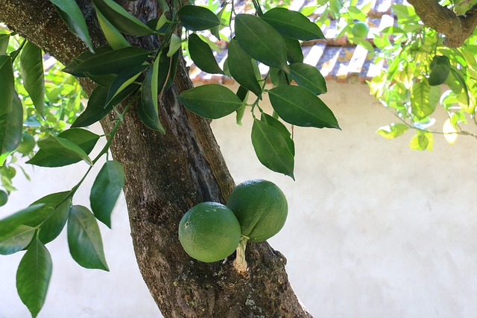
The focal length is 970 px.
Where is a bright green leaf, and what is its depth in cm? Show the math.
Pixel: (85, 239)
Opposite edges: (74, 205), (95, 268)
Apparent size = √((95 − 74)² + (268 − 205)²) = 66 px
Physical size ≈ 6.8 cm
Distance from the camera = focal length × physical size / apparent size = 970 × 6.8 / 66 = 99.9 cm
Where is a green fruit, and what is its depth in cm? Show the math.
Pixel: (258, 208)
Opposite edges: (246, 181), (271, 236)
Apparent size = √((271 − 246)² + (236 − 181)²) = 60 px
Physical size ≈ 7.4 cm
Distance from the camera = focal length × physical size / apparent size = 970 × 7.4 / 60 = 119.6 cm
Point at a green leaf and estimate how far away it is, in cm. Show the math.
Pixel: (111, 61)
Opposite edges: (64, 71), (148, 53)
Apparent size = √((148 − 64)² + (71 − 53)²) = 86 px
Physical size ≈ 9.7 cm
Distance from the camera = focal length × physical size / apparent size = 970 × 9.7 / 86 = 109.4 cm
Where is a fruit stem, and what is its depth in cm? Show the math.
Pixel: (241, 255)
Opposite edges: (239, 272), (243, 235)
Apparent size = √((243 − 239)² + (272 − 235)²) = 37 px
Physical size ≈ 4.5 cm
Distance from the camera = focal length × physical size / apparent size = 970 × 4.5 / 37 = 118.0 cm
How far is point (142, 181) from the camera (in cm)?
122.4
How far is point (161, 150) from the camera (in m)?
1.221
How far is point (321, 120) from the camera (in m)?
1.081
